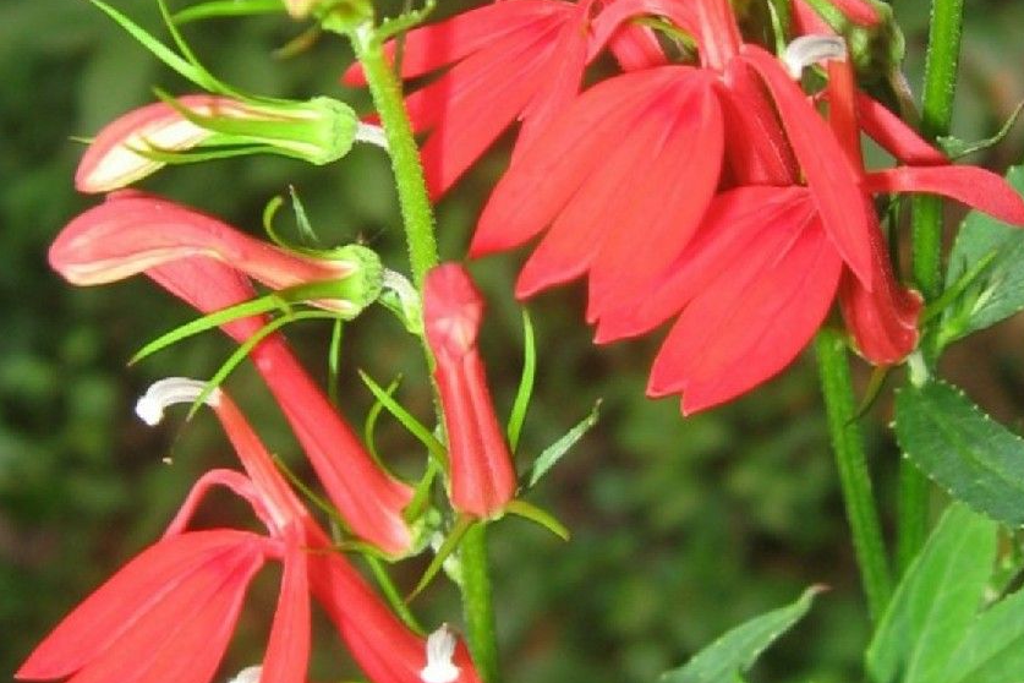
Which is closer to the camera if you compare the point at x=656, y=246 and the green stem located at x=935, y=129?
the point at x=656, y=246
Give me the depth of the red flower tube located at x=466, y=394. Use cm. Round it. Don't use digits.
twenty-four centimetres
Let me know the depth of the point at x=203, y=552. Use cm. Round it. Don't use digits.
twenty-five centimetres
